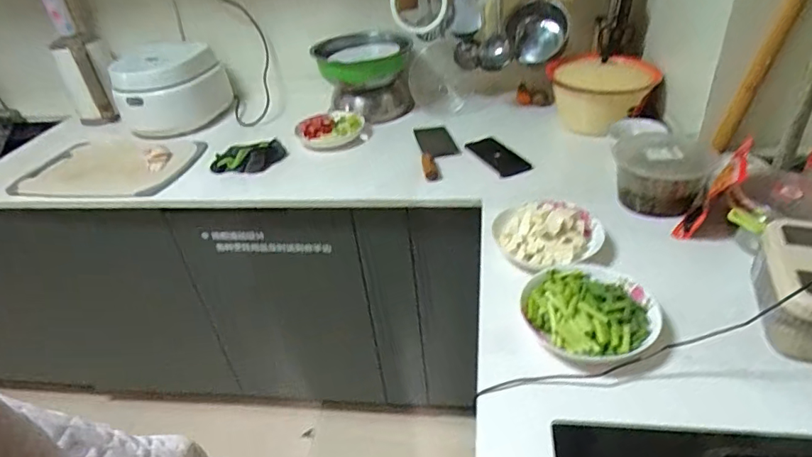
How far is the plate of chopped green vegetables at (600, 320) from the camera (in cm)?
69.5
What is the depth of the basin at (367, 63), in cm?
129.6
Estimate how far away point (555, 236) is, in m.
0.801
